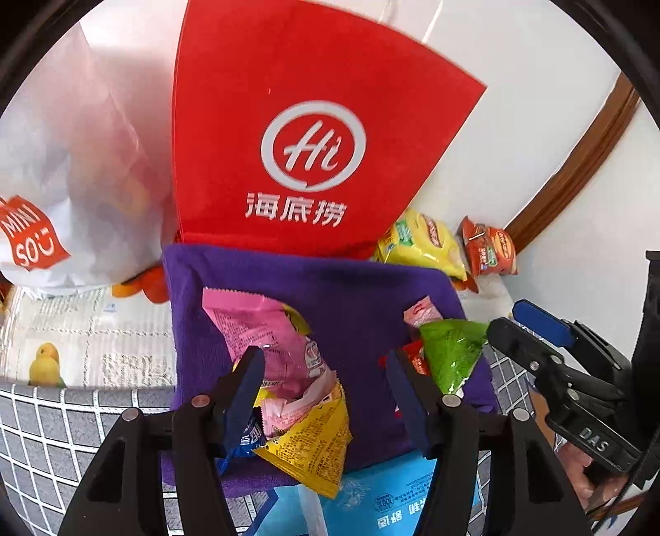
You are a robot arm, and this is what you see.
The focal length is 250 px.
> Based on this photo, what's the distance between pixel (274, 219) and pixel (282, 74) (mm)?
About 138 mm.
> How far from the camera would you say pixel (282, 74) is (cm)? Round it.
Roughly 12 cm from the viewpoint.
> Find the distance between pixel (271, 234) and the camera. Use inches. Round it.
I'd say 10 in.
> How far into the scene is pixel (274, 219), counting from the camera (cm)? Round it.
Approximately 23 cm.
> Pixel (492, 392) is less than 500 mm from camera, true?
Yep
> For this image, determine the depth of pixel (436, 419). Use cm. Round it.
I'd say 7 cm.
